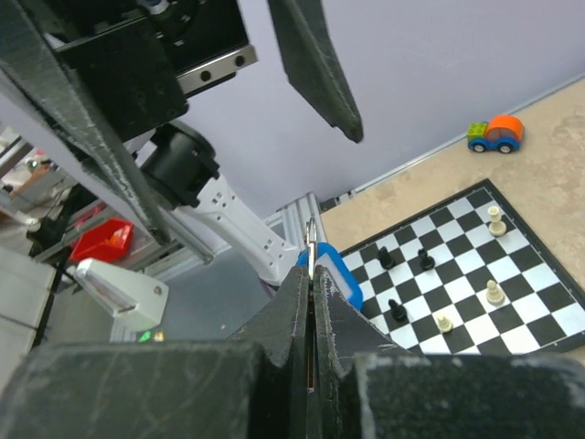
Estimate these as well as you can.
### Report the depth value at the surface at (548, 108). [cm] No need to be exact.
approximately 74 cm

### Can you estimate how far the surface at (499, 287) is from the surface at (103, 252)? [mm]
approximately 1133 mm

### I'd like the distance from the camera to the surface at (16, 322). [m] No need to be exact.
approximately 2.57 m

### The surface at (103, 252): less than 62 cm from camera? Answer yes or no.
no

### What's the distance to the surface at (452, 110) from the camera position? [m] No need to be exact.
approximately 0.82 m

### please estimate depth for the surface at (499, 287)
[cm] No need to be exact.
approximately 55 cm

